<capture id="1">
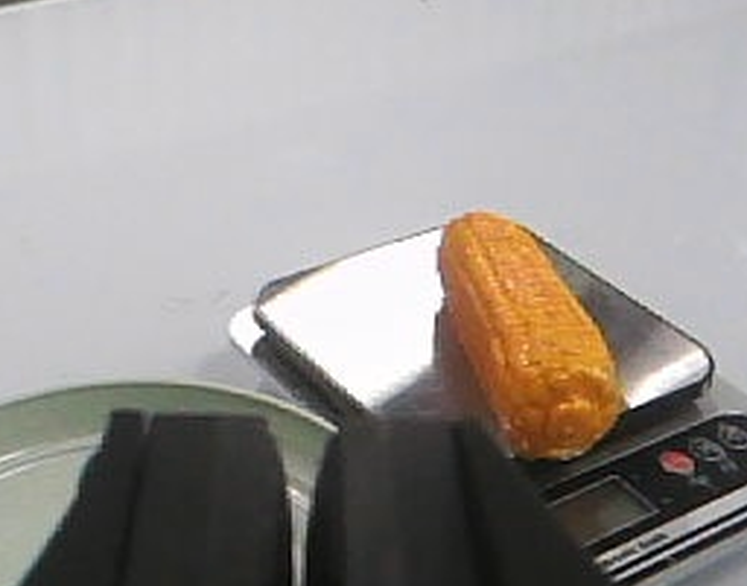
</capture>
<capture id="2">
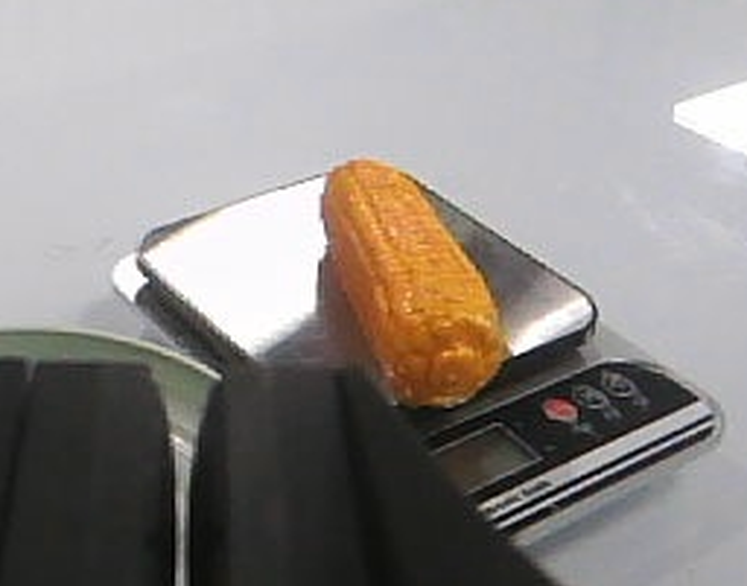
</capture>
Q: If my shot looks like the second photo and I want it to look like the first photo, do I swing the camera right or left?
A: left
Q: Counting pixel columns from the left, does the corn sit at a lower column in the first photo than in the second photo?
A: no
